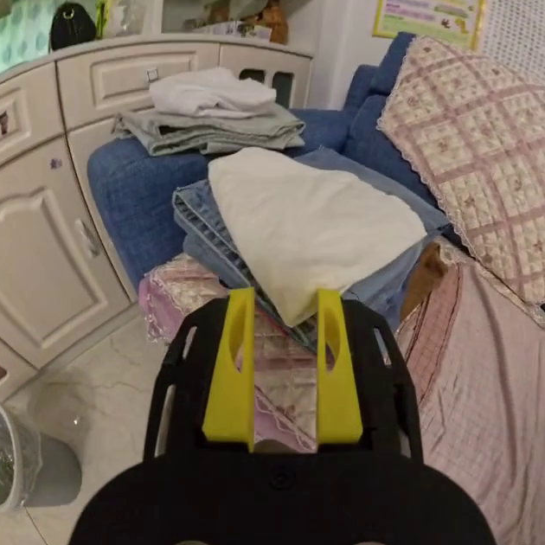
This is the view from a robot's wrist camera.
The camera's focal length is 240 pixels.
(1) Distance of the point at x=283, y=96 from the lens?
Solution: around 102.6 cm
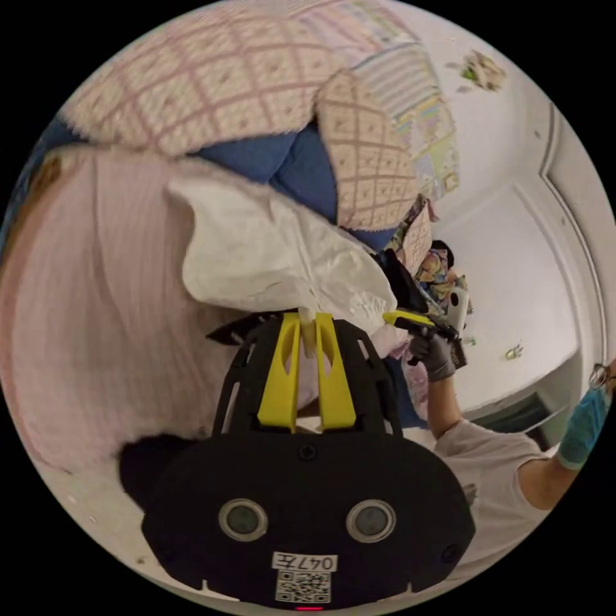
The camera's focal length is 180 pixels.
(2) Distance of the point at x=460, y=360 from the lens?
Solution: around 202.5 cm
